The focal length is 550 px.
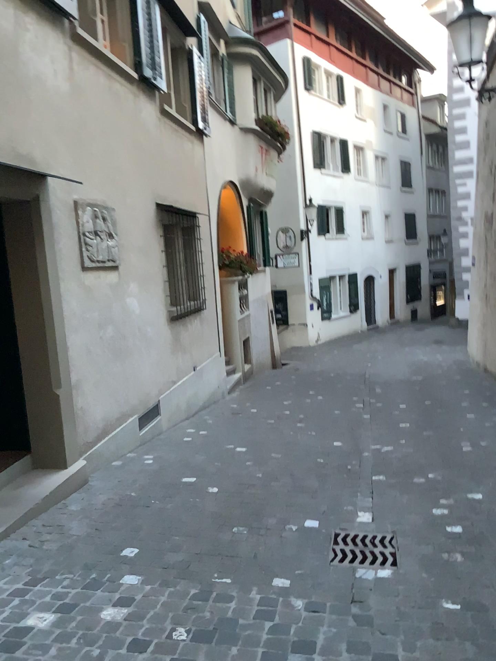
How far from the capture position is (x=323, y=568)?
2900 millimetres

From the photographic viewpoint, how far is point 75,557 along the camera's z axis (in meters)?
3.06

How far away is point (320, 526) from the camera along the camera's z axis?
11.5ft

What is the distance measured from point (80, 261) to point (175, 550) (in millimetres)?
2679

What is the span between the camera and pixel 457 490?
3953 mm

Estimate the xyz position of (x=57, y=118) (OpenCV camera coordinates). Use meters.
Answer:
(-1.56, -1.68, 4.50)

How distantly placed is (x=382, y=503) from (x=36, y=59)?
425cm

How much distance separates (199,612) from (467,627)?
3.76 ft

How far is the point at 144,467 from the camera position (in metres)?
4.86

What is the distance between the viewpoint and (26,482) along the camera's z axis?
13.6 ft

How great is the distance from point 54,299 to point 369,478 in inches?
114

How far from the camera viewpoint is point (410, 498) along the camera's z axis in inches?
154

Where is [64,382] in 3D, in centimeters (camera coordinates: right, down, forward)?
(-147, 48, 441)

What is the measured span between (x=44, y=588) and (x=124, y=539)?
2.16 feet

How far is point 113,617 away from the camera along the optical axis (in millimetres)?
2408

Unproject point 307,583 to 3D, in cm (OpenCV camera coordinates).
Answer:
(30, 130, 272)

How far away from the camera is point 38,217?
13.7 feet
